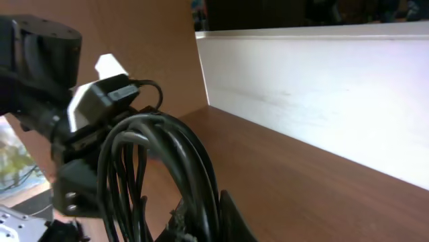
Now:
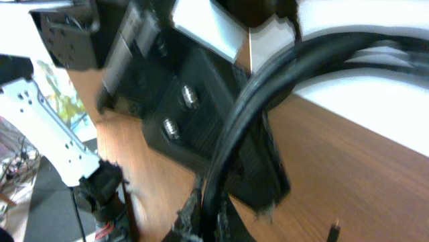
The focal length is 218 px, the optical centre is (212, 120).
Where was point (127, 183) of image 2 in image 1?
[88, 239]
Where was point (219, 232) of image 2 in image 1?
on the gripper
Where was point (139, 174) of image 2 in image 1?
[102, 228]
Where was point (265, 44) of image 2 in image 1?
[218, 78]
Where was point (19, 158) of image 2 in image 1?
out of view
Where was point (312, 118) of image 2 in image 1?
[268, 143]
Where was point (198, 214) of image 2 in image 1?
on the gripper
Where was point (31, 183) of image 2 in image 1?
out of view
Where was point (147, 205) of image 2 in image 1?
out of view
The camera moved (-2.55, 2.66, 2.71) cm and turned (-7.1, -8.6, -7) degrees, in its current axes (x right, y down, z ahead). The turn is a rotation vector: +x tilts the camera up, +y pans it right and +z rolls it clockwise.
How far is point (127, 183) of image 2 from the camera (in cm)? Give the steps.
Same point in image 1: (88, 239)
Lens distortion: small
With the camera's turn undone = (88, 239) rotated by (7.1, 8.6, 7) degrees = (123, 187)
Parallax in x = 123 - 127 = -4 px, too small to triangulate
Depth: about 61.9 cm
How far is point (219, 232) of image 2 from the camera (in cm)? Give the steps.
Same point in image 1: it moves with the camera, so can't triangulate
Depth: about 6.0 cm
